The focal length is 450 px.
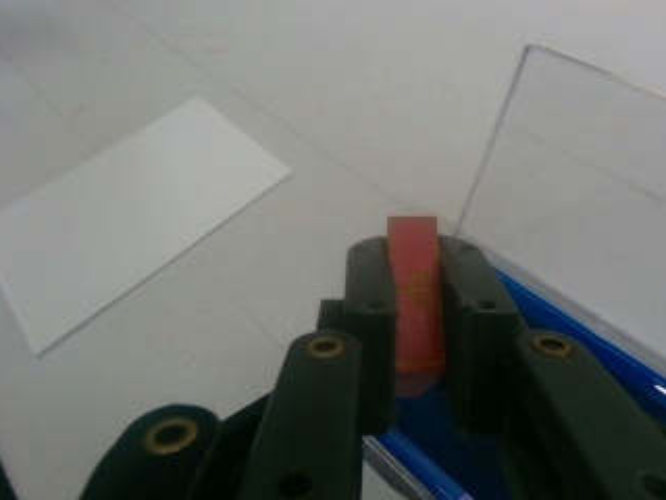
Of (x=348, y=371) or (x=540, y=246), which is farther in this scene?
(x=540, y=246)

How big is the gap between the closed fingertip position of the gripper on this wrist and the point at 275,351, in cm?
10.2

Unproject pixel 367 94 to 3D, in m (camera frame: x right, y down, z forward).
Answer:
(0.022, -0.098, 0.284)

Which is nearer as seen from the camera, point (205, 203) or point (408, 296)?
point (408, 296)

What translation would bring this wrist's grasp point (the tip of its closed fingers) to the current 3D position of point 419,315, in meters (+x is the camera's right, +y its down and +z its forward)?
(0.000, 0.007, -0.021)

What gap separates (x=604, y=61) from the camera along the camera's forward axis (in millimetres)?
273

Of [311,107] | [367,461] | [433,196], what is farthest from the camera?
[311,107]

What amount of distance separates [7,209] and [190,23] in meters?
0.194

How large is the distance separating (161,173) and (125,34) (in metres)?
0.171

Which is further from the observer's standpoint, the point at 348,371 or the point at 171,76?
the point at 171,76

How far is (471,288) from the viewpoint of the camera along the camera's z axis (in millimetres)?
81

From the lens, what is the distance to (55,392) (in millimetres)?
203

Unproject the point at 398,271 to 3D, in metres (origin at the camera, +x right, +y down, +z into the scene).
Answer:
(0.014, 0.005, 0.096)

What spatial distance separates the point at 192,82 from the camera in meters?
0.318

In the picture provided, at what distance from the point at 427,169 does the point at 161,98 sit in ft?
0.622

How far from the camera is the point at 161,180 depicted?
0.874 ft

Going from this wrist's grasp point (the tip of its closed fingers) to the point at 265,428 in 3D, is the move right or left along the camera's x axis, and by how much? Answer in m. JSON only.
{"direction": "left", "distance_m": 0.026}

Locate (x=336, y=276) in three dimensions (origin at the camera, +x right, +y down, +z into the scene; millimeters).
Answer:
(2, 12, 213)

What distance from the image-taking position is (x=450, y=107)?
26.6 centimetres

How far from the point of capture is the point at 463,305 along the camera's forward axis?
7.7cm

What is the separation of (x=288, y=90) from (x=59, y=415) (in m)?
0.217

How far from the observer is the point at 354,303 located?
8.0 cm

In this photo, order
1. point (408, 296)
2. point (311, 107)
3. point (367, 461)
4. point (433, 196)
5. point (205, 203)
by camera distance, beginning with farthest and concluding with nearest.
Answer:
point (311, 107)
point (205, 203)
point (433, 196)
point (367, 461)
point (408, 296)

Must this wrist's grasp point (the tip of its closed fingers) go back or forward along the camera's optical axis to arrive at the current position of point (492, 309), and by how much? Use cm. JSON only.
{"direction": "back", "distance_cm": 3.5}

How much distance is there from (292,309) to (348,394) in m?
0.147

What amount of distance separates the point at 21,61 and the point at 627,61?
1.423ft

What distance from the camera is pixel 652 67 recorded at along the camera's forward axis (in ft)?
0.867
